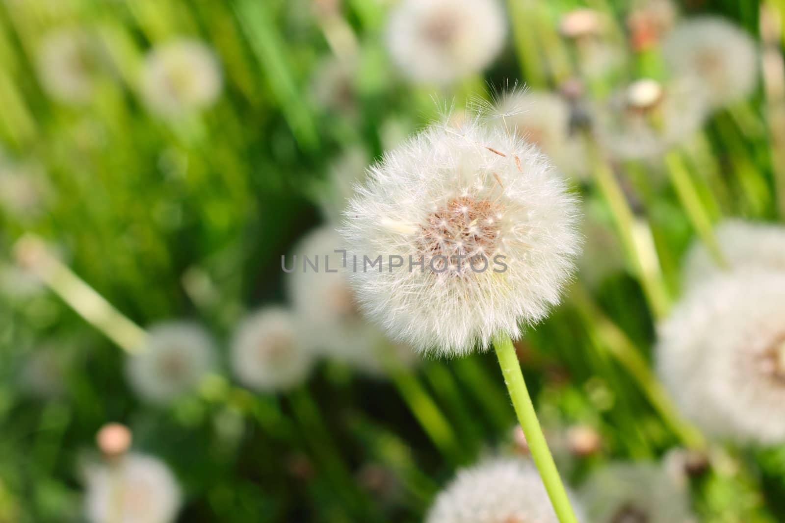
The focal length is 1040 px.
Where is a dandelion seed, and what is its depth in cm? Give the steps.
Location: (444, 235)
Opposite edges: (383, 326), (538, 154)
Apparent size = sqrt((538 - 383)^2 + (326 - 154)^2) = 232 px
True size ≈ 4.8 cm
Depth = focal length * true size / apparent size = 1040 * 4.8 / 232 = 21.5 cm
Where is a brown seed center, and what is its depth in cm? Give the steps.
Location: (460, 236)
Opposite edges: (426, 265), (496, 205)
Apparent size = sqrt((496 - 426)^2 + (265 - 205)^2) = 92 px
True size ≈ 1.9 cm
Depth = focal length * true size / apparent size = 1040 * 1.9 / 92 = 21.5 cm
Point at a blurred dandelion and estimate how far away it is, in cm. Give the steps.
Location: (714, 58)
Opposite edges: (673, 30), (754, 87)
Apparent size = sqrt((754 - 673)^2 + (87 - 30)^2) = 99 px
True size ≈ 3.7 cm
Depth = focal length * true size / apparent size = 1040 * 3.7 / 99 = 38.9 cm
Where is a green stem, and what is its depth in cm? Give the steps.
Location: (634, 366)
Opposite edges: (573, 286), (700, 448)
Apparent size = sqrt((700 - 573)^2 + (448 - 286)^2) = 206 px
True size ≈ 6.3 cm
Depth = focal length * true size / apparent size = 1040 * 6.3 / 206 = 31.8 cm
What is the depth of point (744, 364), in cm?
27.6
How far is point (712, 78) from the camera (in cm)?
38.2
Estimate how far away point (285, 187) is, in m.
0.462
